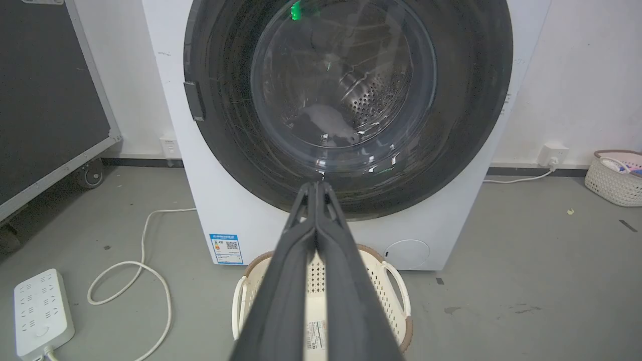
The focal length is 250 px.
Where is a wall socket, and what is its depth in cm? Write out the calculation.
Pixel: (553, 151)
Opposite edges: (547, 166), (558, 143)
Apparent size = √((558 − 547)² + (166 − 143)²) = 25 px
Physical size ≈ 11.1 cm
Distance = focal length × physical size ÷ apparent size = 250 × 11.1 ÷ 25 = 111.0 cm
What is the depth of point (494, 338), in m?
0.53
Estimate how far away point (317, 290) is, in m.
0.59
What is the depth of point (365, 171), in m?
0.47
